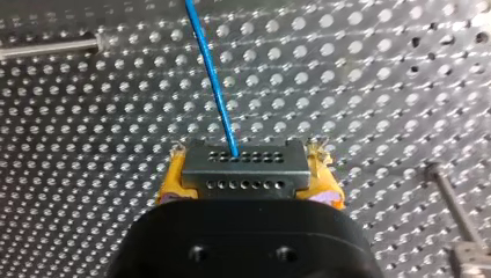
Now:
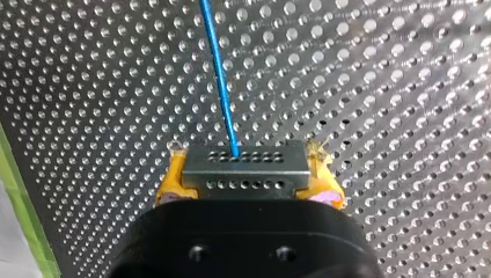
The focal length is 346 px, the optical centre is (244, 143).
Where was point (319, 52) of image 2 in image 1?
[144, 163]
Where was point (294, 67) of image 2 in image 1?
[128, 172]
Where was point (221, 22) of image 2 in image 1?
[68, 132]
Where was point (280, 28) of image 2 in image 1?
[113, 141]
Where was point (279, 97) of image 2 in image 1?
[120, 194]
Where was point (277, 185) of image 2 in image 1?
moved
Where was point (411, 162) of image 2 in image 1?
hidden
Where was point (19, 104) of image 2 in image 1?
out of view
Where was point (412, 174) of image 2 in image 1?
hidden
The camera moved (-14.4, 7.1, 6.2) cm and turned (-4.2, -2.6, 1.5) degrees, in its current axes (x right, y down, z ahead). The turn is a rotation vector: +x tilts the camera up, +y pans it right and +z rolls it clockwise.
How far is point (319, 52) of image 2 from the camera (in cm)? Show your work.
Same point in image 1: (144, 163)
Lens distortion: small
With the camera's turn undone = (144, 163) rotated by (4.2, 2.6, -1.5) degrees = (161, 140)
Disparity in x = 161 - 319 = -158 px
Pixels from centre = 161 - 244 = -83 px
Depth = (focal length × move right - pixels from centre × move ahead) / disparity = (346 × (-14.4) - (-83) × 6.2) / (-158) = (-4982.4 - (-514.6)) / (-158) = -4467.8 / (-158) = 28.3 cm
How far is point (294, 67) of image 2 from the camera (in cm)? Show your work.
Same point in image 1: (128, 172)
Lens distortion: small
With the camera's turn undone = (128, 172) rotated by (4.2, 2.6, -1.5) degrees = (146, 149)
Disparity in x = 146 - 294 = -148 px
Pixels from centre = 146 - 244 = -98 px
Depth = (focal length × move right - pixels from centre × move ahead) / disparity = (346 × (-14.4) - (-98) × 6.2) / (-148) = (-4982.4 - (-607.6)) / (-148) = -4374.8 / (-148) = 29.6 cm
